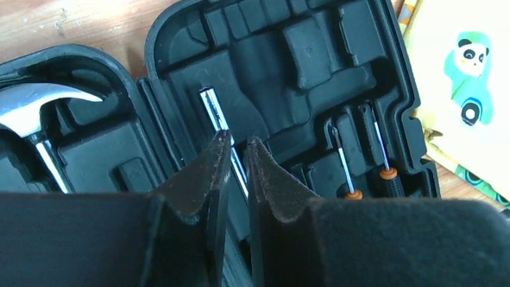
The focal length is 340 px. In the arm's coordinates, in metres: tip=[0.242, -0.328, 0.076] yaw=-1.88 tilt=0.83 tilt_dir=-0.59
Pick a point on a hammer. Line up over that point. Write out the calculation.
Hammer: pixel (12, 107)
Where the gripper would land: (219, 128)
Error right in the picture ≈ -0.098 m
Error up in the picture ≈ 0.012 m
Picture right, in the arm's axes = (cos(yaw), sin(yaw)) = (cos(-1.88), sin(-1.88)) = (-0.304, -0.953)
Picture up, in the arm's axes = (-sin(yaw), cos(yaw)) = (0.953, -0.304)
Move = error right * picture right + error up * picture up = -0.098 * (-0.304, -0.953) + 0.012 * (0.953, -0.304) = (0.041, 0.090) m
Goal = tip + move = (0.242, -0.328) + (0.041, 0.090) = (0.283, -0.238) m
Distance to move = sqrt(0.041^2 + 0.090^2) = 0.099 m
Lined up to begin with (within 0.02 m)? 0.099 >= 0.02, so no
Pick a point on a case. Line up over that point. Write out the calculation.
Case: pixel (296, 44)
Where the gripper would land: (219, 128)
Error right in the picture ≈ 0.044 m
Error up in the picture ≈ 0.047 m
Picture right, in the arm's axes = (cos(yaw), sin(yaw)) = (cos(-1.88), sin(-1.88)) = (-0.304, -0.953)
Picture up, in the arm's axes = (-sin(yaw), cos(yaw)) = (0.953, -0.304)
Move = error right * picture right + error up * picture up = 0.044 * (-0.304, -0.953) + 0.047 * (0.953, -0.304) = (0.031, -0.056) m
Goal = tip + move = (0.242, -0.328) + (0.031, -0.056) = (0.273, -0.384) m
Distance to move = sqrt(0.031^2 + (-0.056)^2) = 0.064 m
Lined up to begin with (within 0.02 m)? 0.064 >= 0.02, so no
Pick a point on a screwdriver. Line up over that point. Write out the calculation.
Screwdriver: pixel (390, 176)
Where the gripper would land: (219, 128)
Error right in the picture ≈ 0.118 m
Error up in the picture ≈ -0.037 m
Picture right, in the arm's axes = (cos(yaw), sin(yaw)) = (cos(-1.88), sin(-1.88)) = (-0.304, -0.953)
Picture up, in the arm's axes = (-sin(yaw), cos(yaw)) = (0.953, -0.304)
Move = error right * picture right + error up * picture up = 0.118 * (-0.304, -0.953) + (-0.037) * (0.953, -0.304) = (-0.071, -0.101) m
Goal = tip + move = (0.242, -0.328) + (-0.071, -0.101) = (0.171, -0.429) m
Distance to move = sqrt((-0.071)^2 + (-0.101)^2) = 0.123 m
Lined up to begin with (within 0.02 m)? 0.123 >= 0.02, so no
